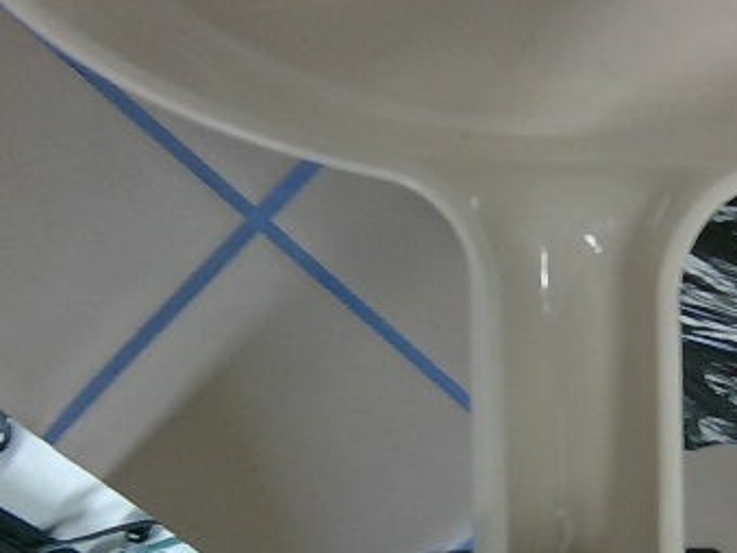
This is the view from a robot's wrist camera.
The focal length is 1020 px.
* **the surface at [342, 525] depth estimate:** 66.9 centimeters
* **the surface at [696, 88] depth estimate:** 20.5 centimeters
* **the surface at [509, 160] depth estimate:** 16.5 centimeters
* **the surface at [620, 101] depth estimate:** 20.6 centimeters
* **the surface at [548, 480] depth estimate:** 14.7 centimeters
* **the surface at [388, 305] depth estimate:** 57.6 centimeters
